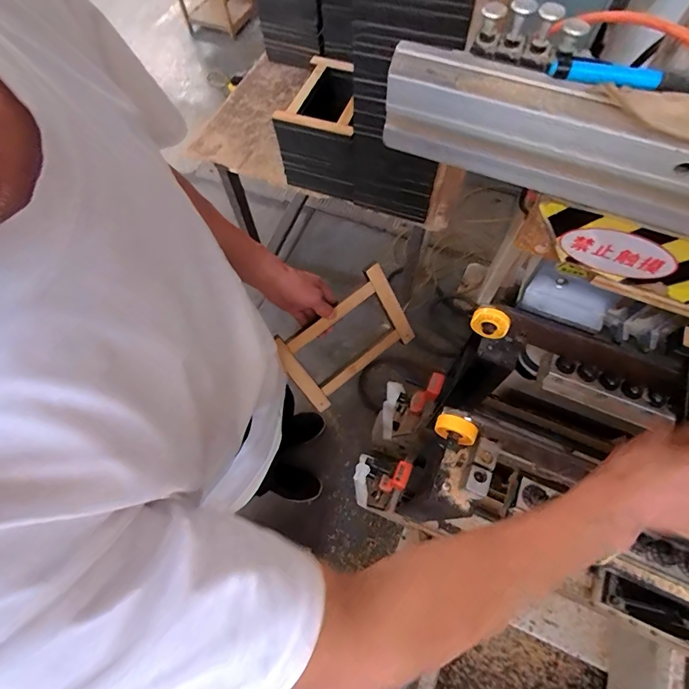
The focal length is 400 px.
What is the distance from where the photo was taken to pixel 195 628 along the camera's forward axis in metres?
0.20

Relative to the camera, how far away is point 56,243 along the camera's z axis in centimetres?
17.5

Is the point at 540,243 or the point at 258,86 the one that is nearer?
the point at 540,243

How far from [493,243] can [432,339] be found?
57.3 cm

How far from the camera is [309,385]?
2.409 feet

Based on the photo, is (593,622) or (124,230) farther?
(593,622)

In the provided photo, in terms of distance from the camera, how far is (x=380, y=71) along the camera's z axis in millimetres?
729

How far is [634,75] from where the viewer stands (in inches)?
11.95

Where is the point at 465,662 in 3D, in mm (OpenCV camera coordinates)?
(373, 979, 1221)

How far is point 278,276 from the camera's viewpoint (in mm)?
596

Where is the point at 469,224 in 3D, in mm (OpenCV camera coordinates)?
(623, -598, 1981)

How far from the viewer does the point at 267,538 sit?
257mm

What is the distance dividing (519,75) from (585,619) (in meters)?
1.48

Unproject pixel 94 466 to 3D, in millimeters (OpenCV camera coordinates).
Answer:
(-111, 54, 176)

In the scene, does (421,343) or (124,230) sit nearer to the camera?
(124,230)

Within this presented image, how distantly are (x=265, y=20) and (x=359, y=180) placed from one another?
76.5cm

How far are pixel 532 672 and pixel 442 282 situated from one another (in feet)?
4.63

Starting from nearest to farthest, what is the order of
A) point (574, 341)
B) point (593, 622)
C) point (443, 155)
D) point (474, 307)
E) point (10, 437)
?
point (10, 437)
point (443, 155)
point (574, 341)
point (593, 622)
point (474, 307)

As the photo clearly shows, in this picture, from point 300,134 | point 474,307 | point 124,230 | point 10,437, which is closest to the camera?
point 10,437

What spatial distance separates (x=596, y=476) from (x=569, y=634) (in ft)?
3.96

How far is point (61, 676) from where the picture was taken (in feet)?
0.53

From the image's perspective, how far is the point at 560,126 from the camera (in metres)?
0.33

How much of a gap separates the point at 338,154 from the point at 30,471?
899 mm
